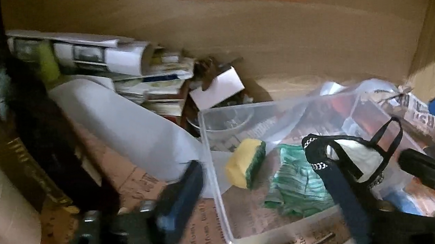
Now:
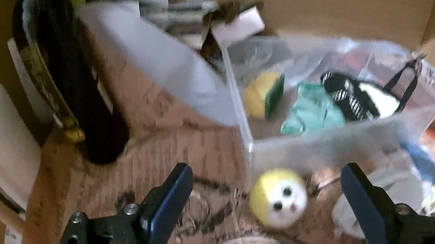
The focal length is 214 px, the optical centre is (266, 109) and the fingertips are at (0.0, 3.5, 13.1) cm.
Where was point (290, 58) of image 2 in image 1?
[272, 116]
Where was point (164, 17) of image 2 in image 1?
[139, 89]
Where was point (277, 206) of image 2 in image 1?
out of view
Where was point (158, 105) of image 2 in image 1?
[144, 183]
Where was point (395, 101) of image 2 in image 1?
[379, 157]
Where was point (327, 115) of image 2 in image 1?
[308, 183]
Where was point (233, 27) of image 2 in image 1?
[211, 91]
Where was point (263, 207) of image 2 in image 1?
out of view
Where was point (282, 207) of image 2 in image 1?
out of view
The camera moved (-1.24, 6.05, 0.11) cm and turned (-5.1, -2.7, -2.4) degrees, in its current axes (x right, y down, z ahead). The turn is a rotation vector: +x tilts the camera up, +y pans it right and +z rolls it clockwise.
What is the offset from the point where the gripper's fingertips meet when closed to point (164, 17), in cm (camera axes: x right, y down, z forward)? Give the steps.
Same point in image 1: (139, 89)
Lens distortion: too large to triangulate
Depth ≈ 20.6 cm
Right of the camera ≈ -11.7 cm
Down from the camera ≈ -10.4 cm
From the fingertips = (right, down, depth) − fingertips = (-11.7, -10.4, 20.6) − (0.0, 3.5, 13.1) = (-11.7, -13.9, 7.5) cm
Between the fingers? no
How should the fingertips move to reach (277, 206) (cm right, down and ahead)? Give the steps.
Same point in image 1: out of view, so can't triangulate
Depth ≈ 14.8 cm
Right of the camera ≈ 0.8 cm
Down from the camera ≈ 7.3 cm
From the fingertips = (right, down, depth) − fingertips = (0.8, 7.3, 14.8) − (0.0, 3.5, 13.1) = (0.8, 3.8, 1.7) cm
Between the fingers? no
